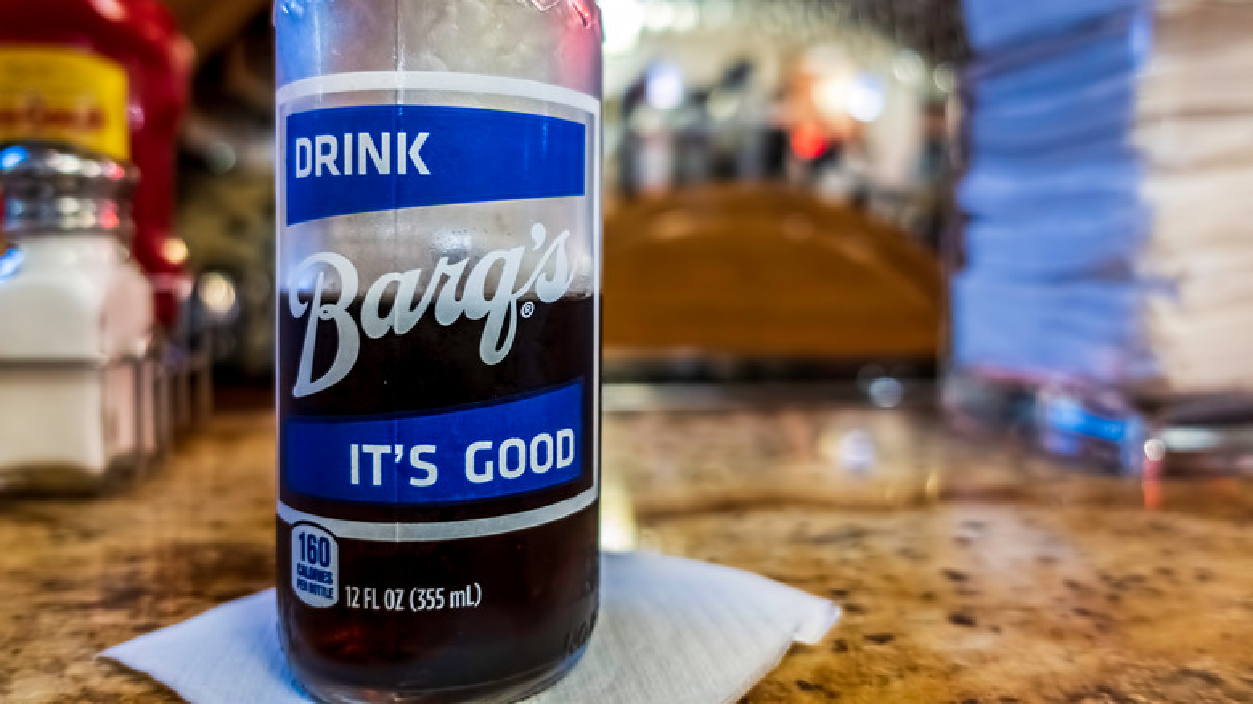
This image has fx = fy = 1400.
required jaw opening for the bottle label seen at (437,304)	2.3 inches
the 160 calories per bottle badge seen at (314,566) length estimate	0.6 inches
the 160 calories per bottle badge seen at (314,566) breadth	0.4 inches
greater longest dimension the 12 fl oz (355 ml) text seen at (413,598) vs the bottle label seen at (437,304)	The bottle label
